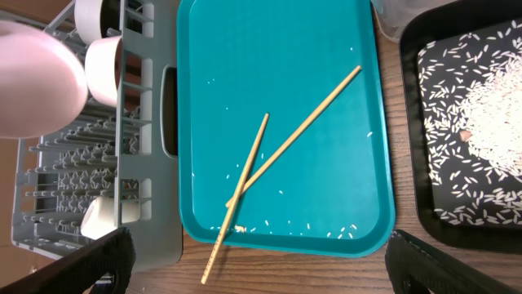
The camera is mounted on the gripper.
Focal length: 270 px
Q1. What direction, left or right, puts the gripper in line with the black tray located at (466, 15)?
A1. right

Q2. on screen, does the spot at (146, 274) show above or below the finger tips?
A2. below

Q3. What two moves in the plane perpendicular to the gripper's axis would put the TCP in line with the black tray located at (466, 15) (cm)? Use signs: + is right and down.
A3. [17, -8]

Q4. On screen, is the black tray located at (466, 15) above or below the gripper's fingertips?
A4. above

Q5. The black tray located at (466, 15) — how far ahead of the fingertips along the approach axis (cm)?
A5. 17

